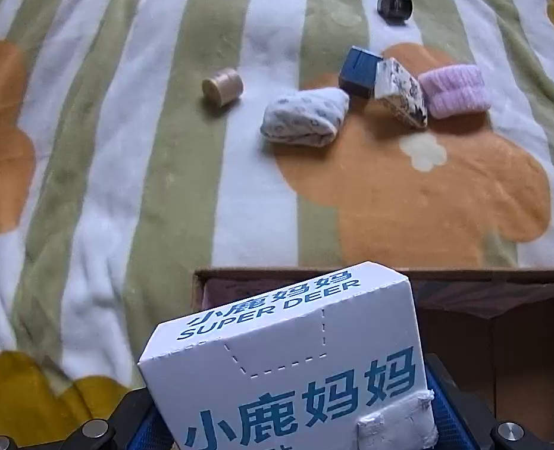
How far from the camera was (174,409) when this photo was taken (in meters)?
0.079

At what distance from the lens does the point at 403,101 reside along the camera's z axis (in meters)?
0.305

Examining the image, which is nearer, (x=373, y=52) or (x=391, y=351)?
(x=391, y=351)

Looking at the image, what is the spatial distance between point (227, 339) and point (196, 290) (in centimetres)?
12.9

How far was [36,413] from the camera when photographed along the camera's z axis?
0.233m

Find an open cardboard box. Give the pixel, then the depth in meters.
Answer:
(531, 375), 0.259 meters

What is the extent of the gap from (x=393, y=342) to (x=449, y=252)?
0.218m

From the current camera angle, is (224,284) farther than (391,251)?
No

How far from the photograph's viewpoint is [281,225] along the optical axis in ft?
0.916

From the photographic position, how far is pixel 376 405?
0.080 meters

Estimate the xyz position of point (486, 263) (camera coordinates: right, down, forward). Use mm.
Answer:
(170, 28, 264)

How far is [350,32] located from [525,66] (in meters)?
0.219

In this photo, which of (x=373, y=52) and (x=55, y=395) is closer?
(x=55, y=395)

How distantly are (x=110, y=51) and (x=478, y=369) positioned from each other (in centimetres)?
47.7

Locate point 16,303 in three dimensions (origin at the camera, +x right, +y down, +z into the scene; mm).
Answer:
(-236, 61, 265)

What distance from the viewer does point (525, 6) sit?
1.314ft

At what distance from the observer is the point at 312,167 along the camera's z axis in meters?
0.299

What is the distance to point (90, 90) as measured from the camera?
32.8 cm
